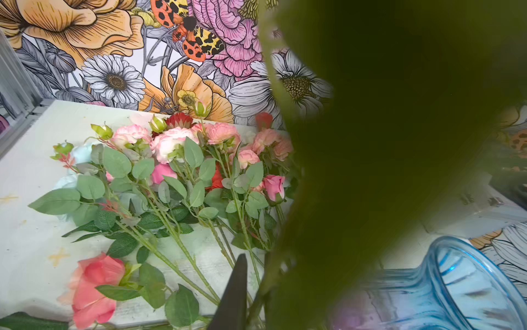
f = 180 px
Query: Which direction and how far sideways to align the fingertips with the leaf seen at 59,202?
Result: left: 282 mm
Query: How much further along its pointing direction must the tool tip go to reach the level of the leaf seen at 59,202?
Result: 146 mm
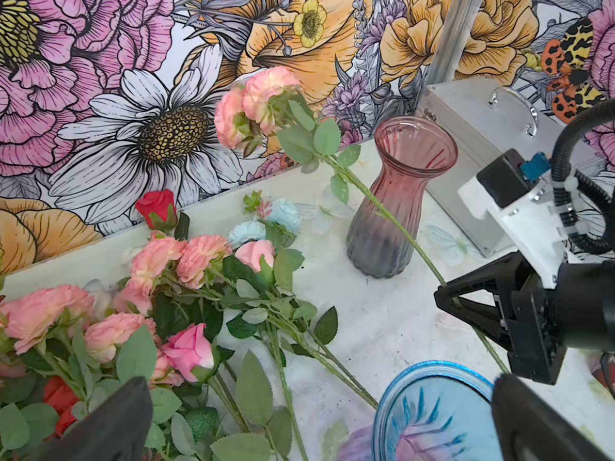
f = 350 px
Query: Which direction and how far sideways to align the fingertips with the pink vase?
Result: right: 109 mm
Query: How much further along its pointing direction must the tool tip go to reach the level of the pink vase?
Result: 333 mm
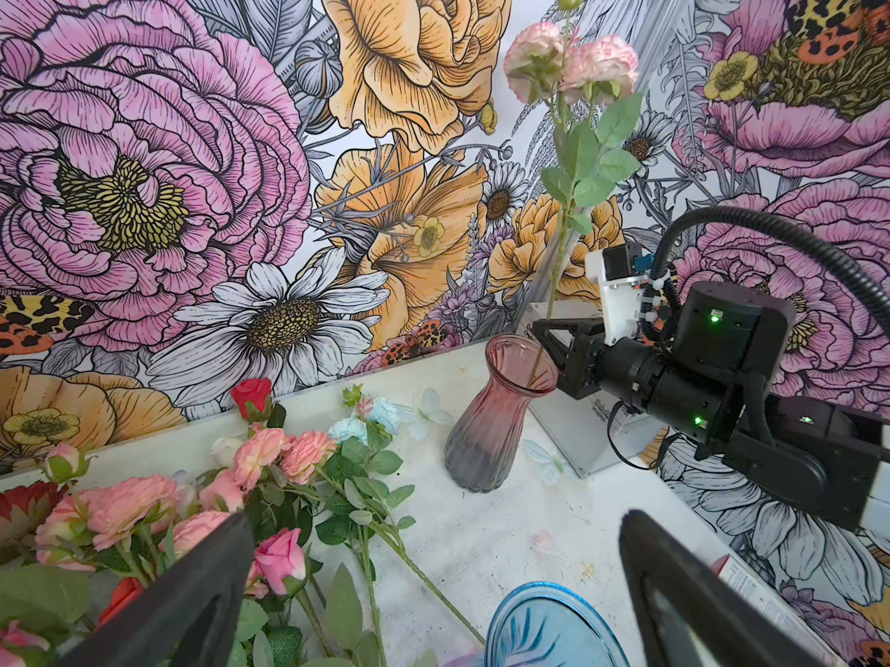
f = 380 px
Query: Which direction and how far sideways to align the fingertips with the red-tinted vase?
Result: right: 59 mm
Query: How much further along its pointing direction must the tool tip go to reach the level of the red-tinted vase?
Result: 330 mm
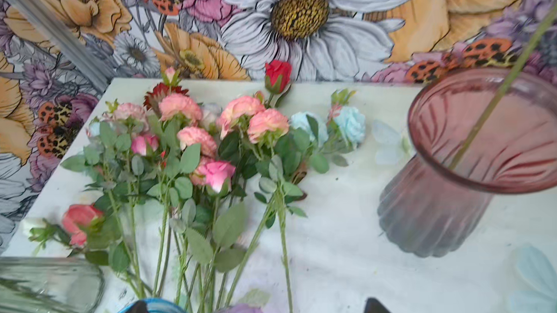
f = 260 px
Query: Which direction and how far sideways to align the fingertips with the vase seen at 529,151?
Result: right: 191 mm
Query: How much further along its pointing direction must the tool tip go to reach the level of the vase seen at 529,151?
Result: 103 mm
